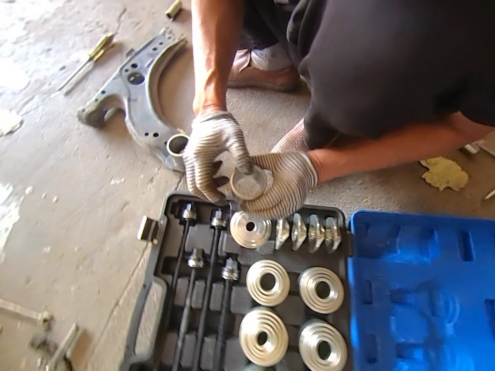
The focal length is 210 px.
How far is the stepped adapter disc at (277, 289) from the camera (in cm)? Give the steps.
Endpoints: (268, 259), (268, 306)
Real size ≈ 9.0 cm
Size in pixels = 306 - 259 = 47 px
Distance from the camera = focal length · real size / size in pixels = 210 · 9.0 / 47 = 40.2 cm
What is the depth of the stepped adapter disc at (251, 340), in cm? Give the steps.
Endpoints: (264, 307), (264, 366)
Real size ≈ 10.5 cm
Size in pixels = 366 - 307 = 59 px
Distance from the camera = focal length · real size / size in pixels = 210 · 10.5 / 59 = 37.4 cm
